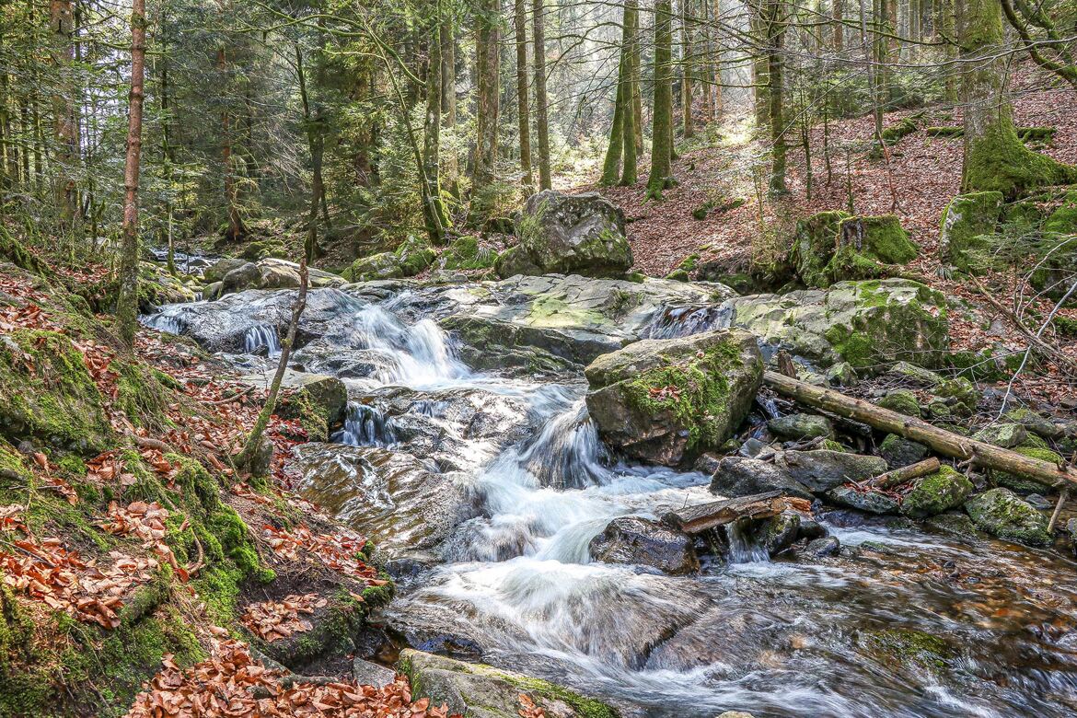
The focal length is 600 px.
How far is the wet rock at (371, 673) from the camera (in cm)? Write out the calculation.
Opposite edges: (352, 666), (395, 680)
Actual size: about 27.8 cm
Size in pixels = sqrt((395 - 352)^2 + (680 - 666)^2) = 45 px
Distance = focal length * actual size / size in pixels = 600 * 27.8 / 45 = 370.7 cm
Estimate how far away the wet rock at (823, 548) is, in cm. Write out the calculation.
Opposite edges: (805, 548), (840, 545)
Actual size: about 35.0 cm
Size in pixels = sqrt((840 - 805)^2 + (548 - 545)^2) = 35 px
Distance = focal length * actual size / size in pixels = 600 * 35.0 / 35 = 600.0 cm
